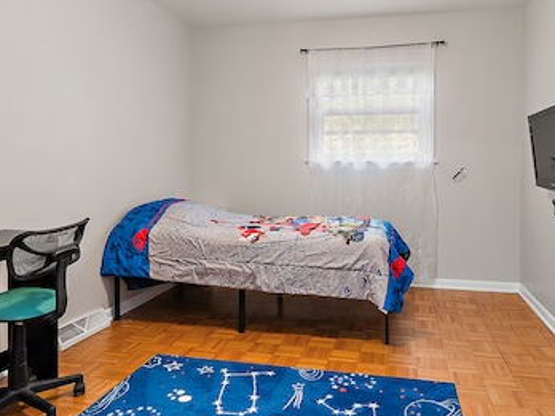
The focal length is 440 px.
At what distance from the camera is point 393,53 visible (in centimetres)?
424

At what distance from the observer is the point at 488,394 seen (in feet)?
8.09

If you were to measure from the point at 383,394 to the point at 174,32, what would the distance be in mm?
3821

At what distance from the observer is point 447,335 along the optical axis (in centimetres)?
327

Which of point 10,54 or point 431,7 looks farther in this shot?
point 431,7

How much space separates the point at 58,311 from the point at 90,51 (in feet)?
6.43

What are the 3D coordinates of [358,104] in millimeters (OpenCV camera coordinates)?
(829, -1063, 4379)

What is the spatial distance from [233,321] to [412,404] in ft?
5.56

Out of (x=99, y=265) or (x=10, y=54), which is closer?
(x=10, y=54)

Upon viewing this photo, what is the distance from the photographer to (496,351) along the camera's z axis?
9.82ft

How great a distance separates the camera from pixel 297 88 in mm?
4610

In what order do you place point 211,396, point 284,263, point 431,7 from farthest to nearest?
1. point 431,7
2. point 284,263
3. point 211,396

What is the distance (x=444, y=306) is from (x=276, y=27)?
324 cm

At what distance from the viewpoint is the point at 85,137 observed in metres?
3.36

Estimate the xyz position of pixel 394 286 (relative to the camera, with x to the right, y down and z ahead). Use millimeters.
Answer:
(825, 530, 3114)

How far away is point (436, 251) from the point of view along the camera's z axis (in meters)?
4.38

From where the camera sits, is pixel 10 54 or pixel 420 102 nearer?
pixel 10 54

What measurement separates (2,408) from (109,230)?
158 centimetres

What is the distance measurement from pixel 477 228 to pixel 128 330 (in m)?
3.23

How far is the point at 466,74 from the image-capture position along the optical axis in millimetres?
4118

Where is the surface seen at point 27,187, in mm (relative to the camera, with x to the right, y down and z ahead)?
(-1548, -147, 2897)

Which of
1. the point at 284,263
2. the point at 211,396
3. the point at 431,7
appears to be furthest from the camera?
the point at 431,7

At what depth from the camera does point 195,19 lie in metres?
4.59
